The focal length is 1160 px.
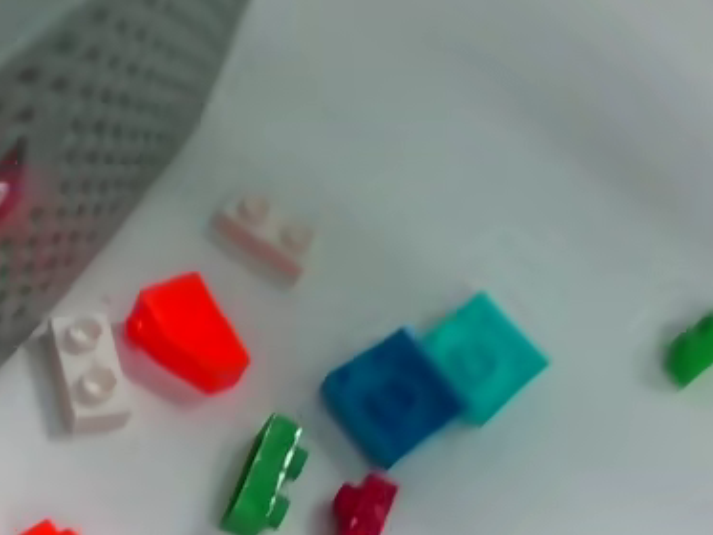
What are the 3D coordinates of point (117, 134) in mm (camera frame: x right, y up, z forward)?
(-55, 30, 266)

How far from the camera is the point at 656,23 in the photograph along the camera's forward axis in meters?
0.489

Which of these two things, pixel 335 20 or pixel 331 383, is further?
pixel 335 20

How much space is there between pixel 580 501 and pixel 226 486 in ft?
0.358

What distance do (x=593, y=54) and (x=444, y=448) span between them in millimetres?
195

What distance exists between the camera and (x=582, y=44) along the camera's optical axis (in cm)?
46.6

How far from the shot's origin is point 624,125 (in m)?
0.449

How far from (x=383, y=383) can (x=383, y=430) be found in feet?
0.051

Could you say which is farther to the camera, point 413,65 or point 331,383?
point 413,65

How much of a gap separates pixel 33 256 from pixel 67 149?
0.034 meters

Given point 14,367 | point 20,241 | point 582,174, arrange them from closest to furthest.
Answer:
point 20,241 → point 14,367 → point 582,174

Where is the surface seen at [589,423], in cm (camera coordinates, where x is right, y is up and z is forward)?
(7.3, -4.9, 36.7)

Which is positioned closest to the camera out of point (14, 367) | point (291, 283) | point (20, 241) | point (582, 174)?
point (20, 241)

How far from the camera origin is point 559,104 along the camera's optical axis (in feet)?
1.454

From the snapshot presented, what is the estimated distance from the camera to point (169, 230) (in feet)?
1.158

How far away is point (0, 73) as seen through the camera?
0.602 feet

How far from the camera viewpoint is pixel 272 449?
0.310m

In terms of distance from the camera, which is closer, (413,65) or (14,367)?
(14,367)

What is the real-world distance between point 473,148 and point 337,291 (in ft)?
0.285

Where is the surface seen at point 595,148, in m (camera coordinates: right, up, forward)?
(0.088, 0.044, 0.437)

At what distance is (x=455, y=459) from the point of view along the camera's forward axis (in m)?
0.342

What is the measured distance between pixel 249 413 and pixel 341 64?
5.75 inches

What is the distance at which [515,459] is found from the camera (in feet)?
1.146
